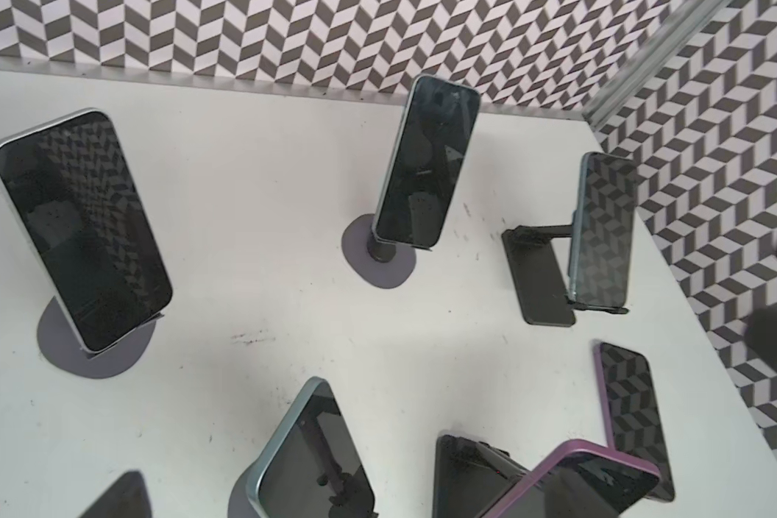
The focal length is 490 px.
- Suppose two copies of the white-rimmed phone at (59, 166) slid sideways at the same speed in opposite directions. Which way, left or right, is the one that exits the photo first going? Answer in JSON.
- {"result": "left"}
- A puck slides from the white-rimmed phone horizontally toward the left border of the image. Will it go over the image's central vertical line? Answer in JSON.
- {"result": "no"}
